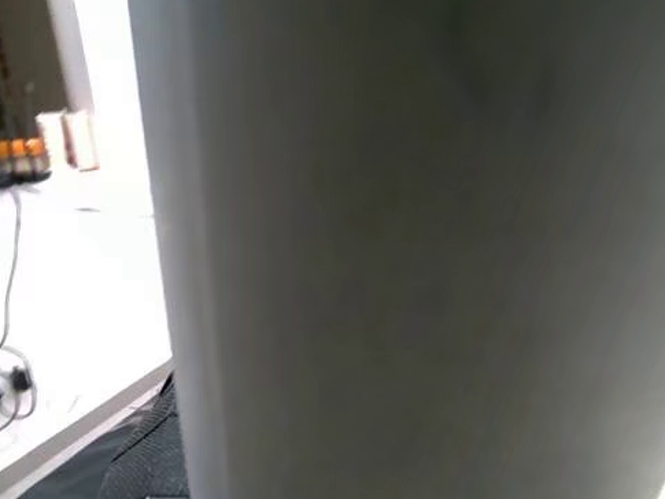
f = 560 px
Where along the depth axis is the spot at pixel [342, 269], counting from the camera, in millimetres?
46 millimetres
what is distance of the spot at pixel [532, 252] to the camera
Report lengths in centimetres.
4.5 centimetres
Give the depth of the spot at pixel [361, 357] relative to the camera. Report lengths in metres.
0.049 metres
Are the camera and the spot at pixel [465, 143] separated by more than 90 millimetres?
No
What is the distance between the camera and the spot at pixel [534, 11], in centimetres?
4.0 centimetres
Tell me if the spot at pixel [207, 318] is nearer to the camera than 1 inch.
No
